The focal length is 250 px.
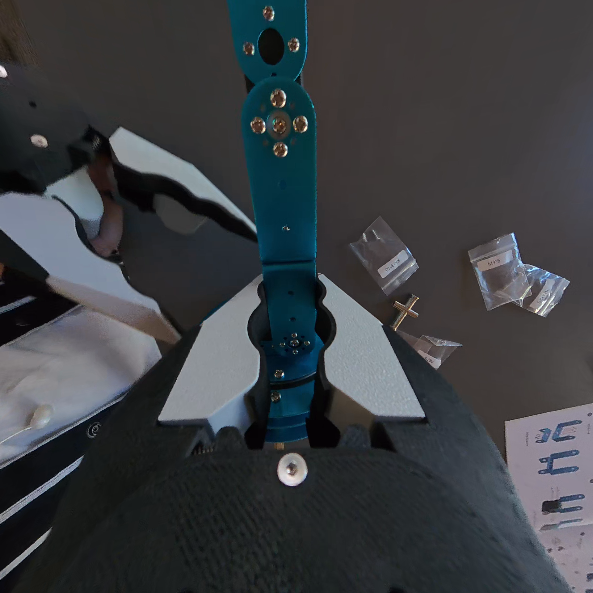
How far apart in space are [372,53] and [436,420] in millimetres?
246

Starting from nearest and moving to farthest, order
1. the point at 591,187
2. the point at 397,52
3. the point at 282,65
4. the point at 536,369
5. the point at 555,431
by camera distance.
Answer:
the point at 282,65 < the point at 397,52 < the point at 591,187 < the point at 536,369 < the point at 555,431

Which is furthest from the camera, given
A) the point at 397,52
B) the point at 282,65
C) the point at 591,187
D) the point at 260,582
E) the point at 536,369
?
the point at 536,369

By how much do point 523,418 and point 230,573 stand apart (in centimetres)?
38.2

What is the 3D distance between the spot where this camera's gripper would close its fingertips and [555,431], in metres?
0.38

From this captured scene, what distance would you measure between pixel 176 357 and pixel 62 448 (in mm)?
258

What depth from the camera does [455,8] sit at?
0.18 metres

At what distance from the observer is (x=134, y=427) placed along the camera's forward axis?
6.1 centimetres

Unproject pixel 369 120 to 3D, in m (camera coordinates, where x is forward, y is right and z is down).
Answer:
(0.199, 0.059, -0.141)

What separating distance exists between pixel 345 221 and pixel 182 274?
16.0 centimetres

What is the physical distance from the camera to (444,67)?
18.9 cm

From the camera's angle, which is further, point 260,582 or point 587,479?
point 587,479

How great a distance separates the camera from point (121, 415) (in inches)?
2.52

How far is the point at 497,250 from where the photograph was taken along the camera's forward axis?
0.23 m

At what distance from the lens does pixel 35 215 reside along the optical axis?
0.365 ft

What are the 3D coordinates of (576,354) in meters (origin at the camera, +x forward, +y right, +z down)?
(0.263, 0.296, 0.061)

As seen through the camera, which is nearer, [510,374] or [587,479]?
[510,374]

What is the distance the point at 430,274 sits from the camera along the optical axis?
237 millimetres

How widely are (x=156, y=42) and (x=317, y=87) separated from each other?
4.82 inches

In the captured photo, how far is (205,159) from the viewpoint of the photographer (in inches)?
8.14

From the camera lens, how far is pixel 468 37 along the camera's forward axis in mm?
183

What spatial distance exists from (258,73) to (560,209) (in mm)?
281

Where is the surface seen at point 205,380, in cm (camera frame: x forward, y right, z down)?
(7.3, -2.7, 2.5)

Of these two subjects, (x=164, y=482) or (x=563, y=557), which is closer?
(x=164, y=482)

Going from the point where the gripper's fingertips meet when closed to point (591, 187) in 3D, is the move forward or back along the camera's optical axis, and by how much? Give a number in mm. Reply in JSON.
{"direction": "forward", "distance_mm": 60}

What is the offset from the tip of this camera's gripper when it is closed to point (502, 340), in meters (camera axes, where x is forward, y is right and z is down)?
(0.105, 0.216, 0.058)

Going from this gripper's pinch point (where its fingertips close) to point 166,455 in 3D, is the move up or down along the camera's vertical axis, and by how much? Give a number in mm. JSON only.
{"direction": "down", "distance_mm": 49}
